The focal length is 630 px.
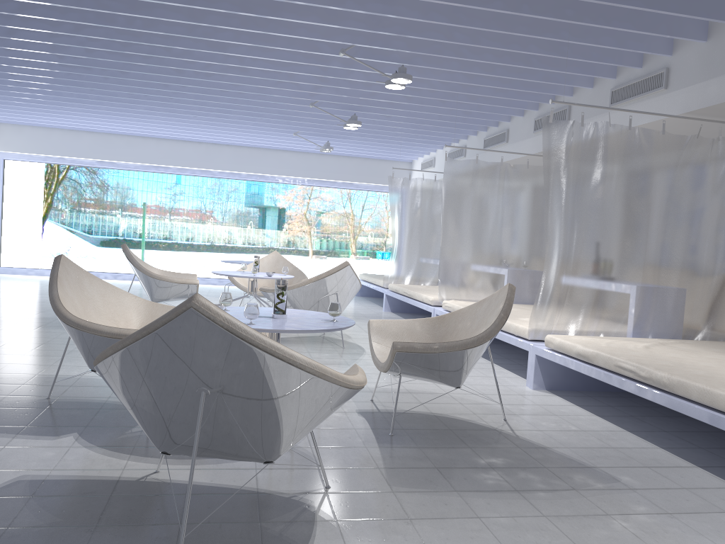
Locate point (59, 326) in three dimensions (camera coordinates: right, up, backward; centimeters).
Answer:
(-268, -49, -555)

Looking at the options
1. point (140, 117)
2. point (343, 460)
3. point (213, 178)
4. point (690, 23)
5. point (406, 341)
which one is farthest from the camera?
point (213, 178)

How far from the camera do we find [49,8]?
4.75 meters

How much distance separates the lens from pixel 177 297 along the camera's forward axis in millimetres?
6002

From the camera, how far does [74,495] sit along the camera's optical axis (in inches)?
84.1

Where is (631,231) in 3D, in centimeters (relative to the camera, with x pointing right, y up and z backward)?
(190, 29, -443)

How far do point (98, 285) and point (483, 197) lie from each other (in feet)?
13.9

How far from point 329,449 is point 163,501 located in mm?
835

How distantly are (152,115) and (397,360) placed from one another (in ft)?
22.5

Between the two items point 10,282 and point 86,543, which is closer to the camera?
point 86,543

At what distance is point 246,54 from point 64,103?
421cm

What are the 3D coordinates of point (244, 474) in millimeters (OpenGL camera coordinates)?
(-456, -783, -2431)

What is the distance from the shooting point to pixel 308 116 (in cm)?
795

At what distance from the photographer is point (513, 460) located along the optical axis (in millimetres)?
2814

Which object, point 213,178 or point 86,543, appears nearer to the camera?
point 86,543

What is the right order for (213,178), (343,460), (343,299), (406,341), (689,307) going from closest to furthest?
(343,460) < (406,341) < (689,307) < (343,299) < (213,178)

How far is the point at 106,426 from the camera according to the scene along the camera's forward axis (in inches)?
114

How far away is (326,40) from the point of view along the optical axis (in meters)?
4.82

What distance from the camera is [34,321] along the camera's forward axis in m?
5.77

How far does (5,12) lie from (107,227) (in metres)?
7.94

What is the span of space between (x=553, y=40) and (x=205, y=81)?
3651mm

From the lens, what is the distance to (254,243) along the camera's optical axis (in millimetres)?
12791

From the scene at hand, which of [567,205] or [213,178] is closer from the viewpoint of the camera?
[567,205]
